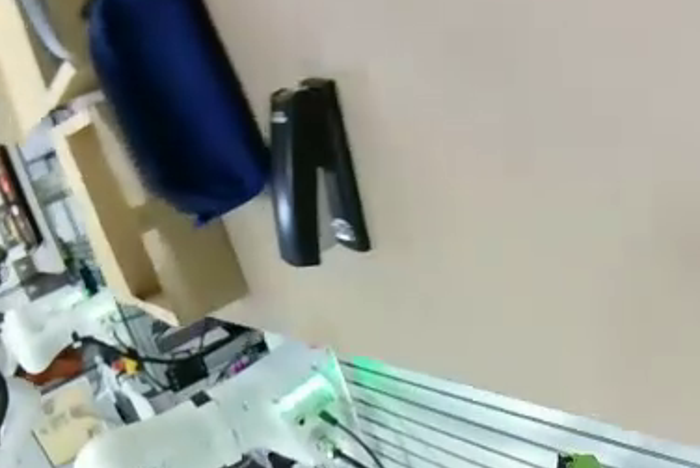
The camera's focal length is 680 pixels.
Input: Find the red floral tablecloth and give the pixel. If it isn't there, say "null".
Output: null
